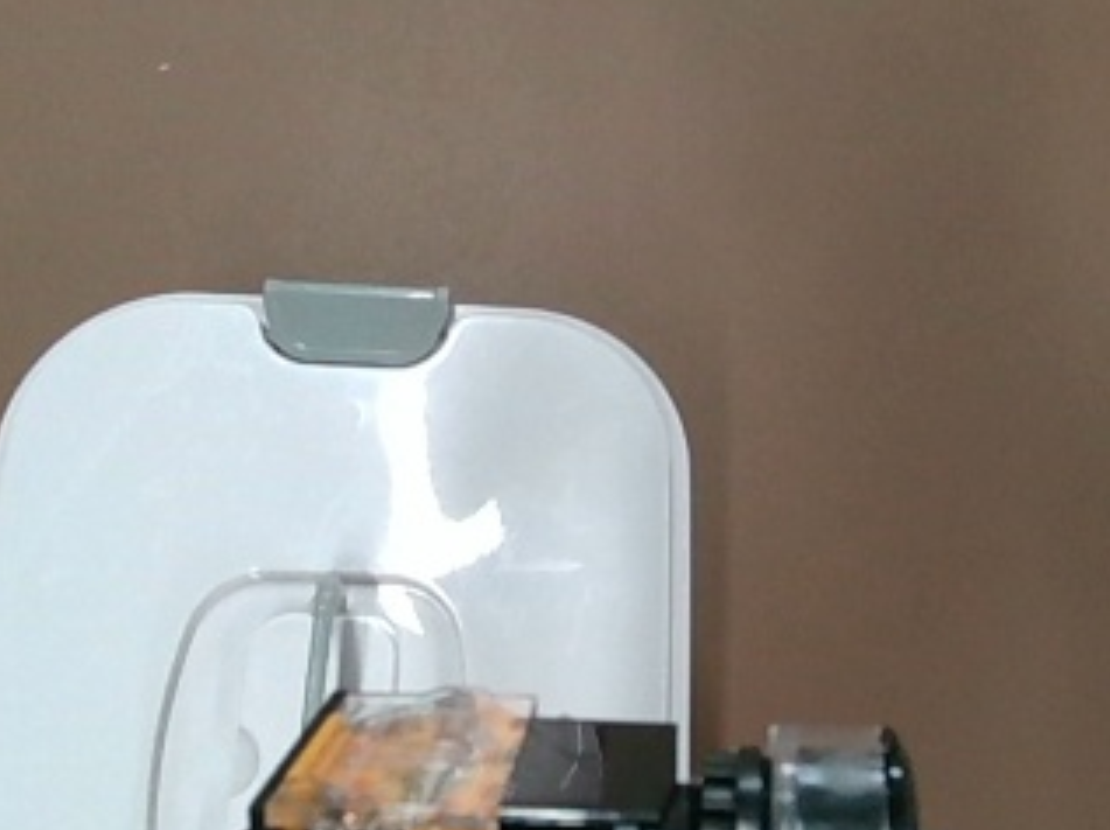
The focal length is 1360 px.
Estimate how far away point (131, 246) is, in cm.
64.8
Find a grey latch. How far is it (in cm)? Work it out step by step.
Position in the image: (313, 323)
Edge pixels: (262, 320), (444, 329)
Span in the image = sqrt((444 - 262)**2 + (329 - 320)**2) = 182 px
True span ~ 6.3 cm
Distance from the camera = focal length * true span / span in the image = 1360 * 6.3 / 182 = 47.1 cm
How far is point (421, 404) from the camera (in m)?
0.469
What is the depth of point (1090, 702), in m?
0.607
